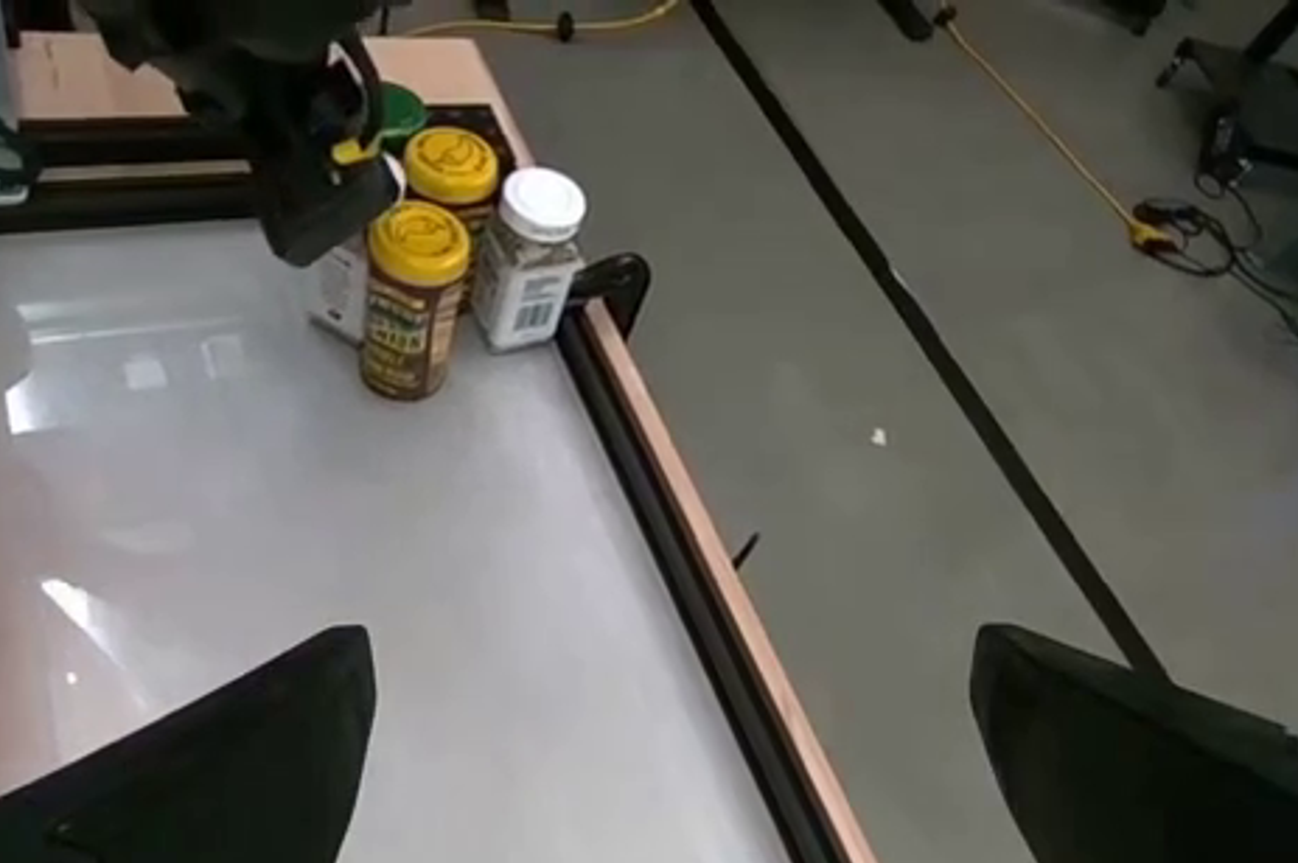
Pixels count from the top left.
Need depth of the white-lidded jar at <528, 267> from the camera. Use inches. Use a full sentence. The depth of the white-lidded jar at <528, 267> is 19.8 inches.
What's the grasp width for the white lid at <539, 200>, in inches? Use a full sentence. A grasp on the white lid at <539, 200> requires a jaw opening of about 1.8 inches.
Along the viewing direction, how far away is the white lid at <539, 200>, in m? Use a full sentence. The z-distance from the camera to the white lid at <539, 200> is 0.486 meters.
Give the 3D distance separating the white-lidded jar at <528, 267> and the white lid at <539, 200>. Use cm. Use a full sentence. As the crow flies, the white-lidded jar at <528, 267> to the white lid at <539, 200> is 3.7 centimeters.
